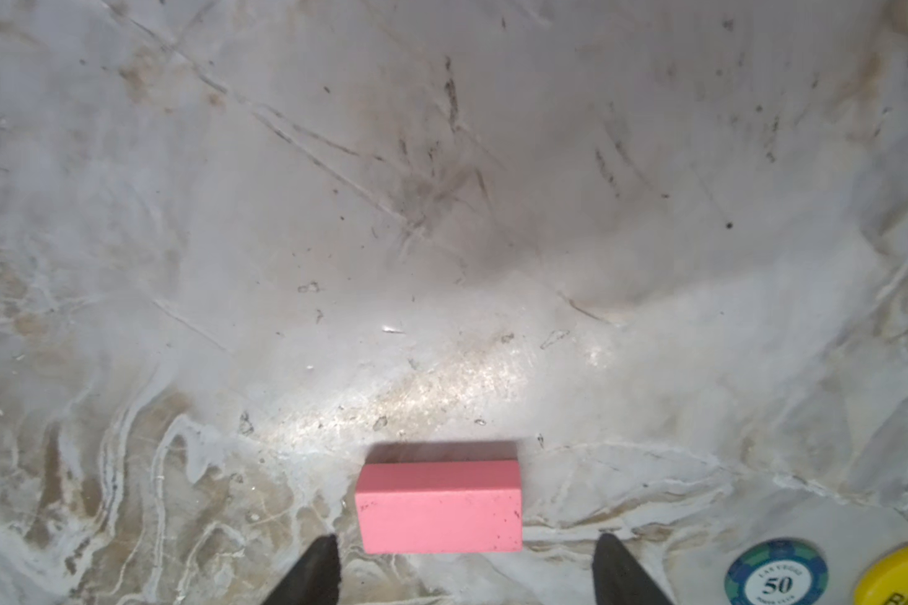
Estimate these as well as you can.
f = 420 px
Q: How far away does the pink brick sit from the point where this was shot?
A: 14.9 cm.
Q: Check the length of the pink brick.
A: 5.9 cm.
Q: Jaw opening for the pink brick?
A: 3.1 cm.
